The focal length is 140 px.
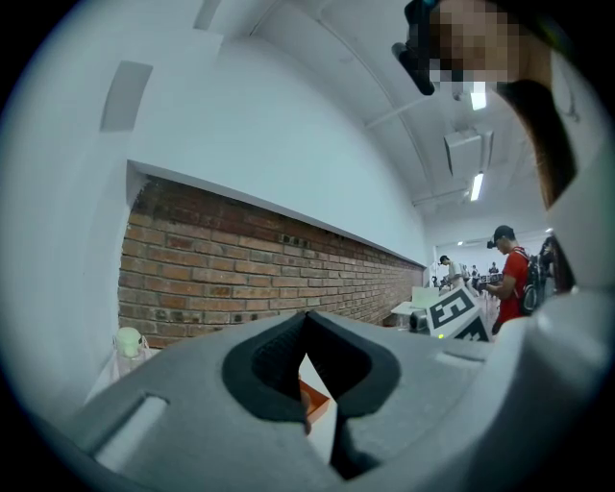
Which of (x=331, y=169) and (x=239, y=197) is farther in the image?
(x=331, y=169)

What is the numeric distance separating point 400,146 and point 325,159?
7.137 ft

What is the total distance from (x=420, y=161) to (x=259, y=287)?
3303 millimetres

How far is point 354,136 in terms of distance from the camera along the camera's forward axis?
1.279 m

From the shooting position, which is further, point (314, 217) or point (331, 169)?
point (331, 169)

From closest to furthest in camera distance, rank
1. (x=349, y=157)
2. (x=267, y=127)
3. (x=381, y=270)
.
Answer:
(x=267, y=127), (x=349, y=157), (x=381, y=270)

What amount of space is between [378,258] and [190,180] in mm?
1733

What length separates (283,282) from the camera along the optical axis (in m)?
0.757

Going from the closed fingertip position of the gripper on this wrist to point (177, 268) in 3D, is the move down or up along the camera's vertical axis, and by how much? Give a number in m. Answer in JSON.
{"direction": "down", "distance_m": 0.043}

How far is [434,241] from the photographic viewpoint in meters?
3.956

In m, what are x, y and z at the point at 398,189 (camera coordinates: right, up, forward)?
(1.564, 0.930, 2.168)

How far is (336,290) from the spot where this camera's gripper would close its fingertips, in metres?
0.983

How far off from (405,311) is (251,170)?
6.468 feet

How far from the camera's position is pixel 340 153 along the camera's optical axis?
102.7 centimetres

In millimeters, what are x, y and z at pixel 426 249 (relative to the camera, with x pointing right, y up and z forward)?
(3945, -183, 4022)

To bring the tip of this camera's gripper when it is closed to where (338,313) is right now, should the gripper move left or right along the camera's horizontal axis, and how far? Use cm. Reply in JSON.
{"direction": "right", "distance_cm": 23.0}

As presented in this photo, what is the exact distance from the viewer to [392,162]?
7.453 feet

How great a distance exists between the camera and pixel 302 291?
82.6cm

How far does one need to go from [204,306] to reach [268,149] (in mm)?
753

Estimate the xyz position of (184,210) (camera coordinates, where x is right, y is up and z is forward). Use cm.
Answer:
(-50.2, 13.6, 48.6)

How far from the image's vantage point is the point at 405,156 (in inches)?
85.12

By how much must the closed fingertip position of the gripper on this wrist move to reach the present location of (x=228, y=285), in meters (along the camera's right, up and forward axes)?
(-0.351, -0.130, 0.464)

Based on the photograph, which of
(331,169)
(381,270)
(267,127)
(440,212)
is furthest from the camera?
(440,212)

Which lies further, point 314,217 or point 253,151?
point 314,217

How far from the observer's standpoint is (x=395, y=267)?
198.7cm

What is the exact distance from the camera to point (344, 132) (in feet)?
3.785

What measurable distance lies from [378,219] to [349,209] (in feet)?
1.752
